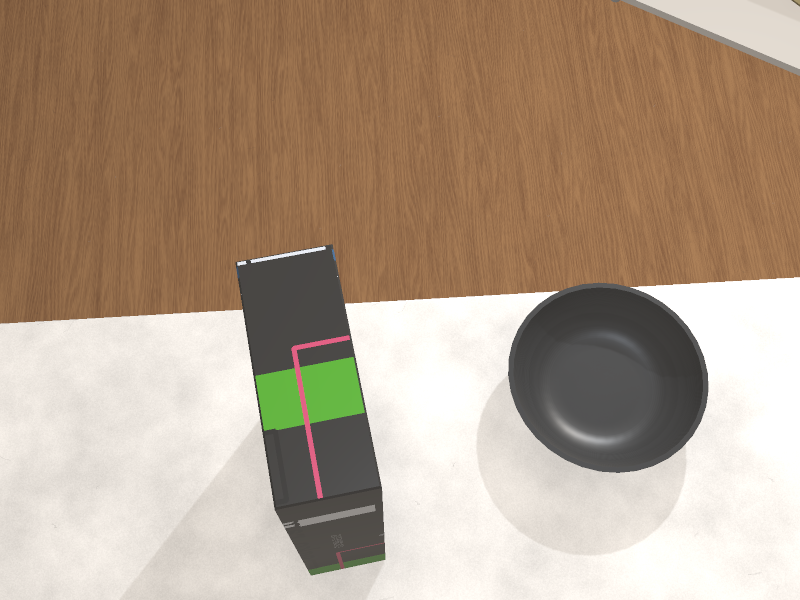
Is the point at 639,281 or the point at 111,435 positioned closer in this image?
the point at 111,435

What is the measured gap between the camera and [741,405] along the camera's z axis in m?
0.571

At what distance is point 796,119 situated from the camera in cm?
162.9

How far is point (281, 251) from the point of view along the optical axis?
152.9 cm

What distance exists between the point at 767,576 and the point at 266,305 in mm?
318

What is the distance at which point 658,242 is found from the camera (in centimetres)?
153.9

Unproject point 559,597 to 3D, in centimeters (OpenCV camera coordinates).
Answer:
(8.5, 15.8, 52.8)

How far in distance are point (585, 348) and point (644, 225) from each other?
1.019m

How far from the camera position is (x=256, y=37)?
168.7cm

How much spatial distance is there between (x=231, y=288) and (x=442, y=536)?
3.326ft

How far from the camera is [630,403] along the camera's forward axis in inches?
22.30

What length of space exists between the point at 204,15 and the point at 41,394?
4.144 ft

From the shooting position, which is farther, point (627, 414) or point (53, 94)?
point (53, 94)

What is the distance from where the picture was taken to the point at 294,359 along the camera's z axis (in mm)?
392

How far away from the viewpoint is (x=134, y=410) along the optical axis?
1.861 ft

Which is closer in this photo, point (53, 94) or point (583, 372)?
point (583, 372)

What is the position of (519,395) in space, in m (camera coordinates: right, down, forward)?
(0.066, 0.053, 0.550)
